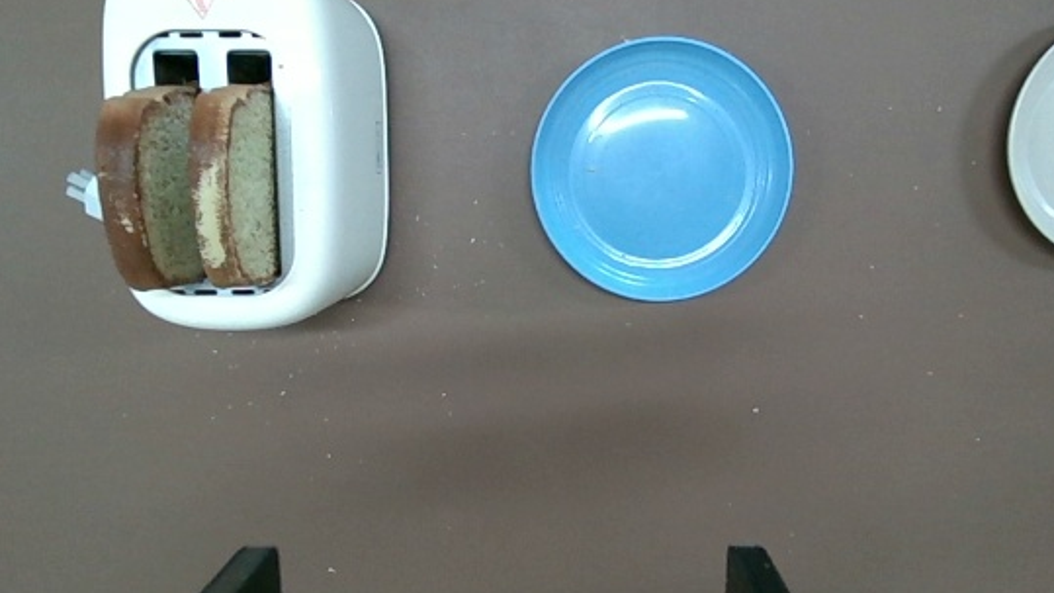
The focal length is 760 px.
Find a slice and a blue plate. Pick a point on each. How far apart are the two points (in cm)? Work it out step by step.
Slice: at (231, 122), depth ≈ 37.1 cm
Blue plate: at (661, 165), depth ≈ 59.0 cm
Difference in the image plane ≈ 24.2 cm
Depth difference = 59.0 − 37.1 = 21.9 cm
Total distance = √(difference in the image plane² + depth difference²) = √(24.2² + 21.9²) = 32.6 cm
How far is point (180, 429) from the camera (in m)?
0.619
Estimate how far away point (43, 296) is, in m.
0.601
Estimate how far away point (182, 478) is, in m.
0.624
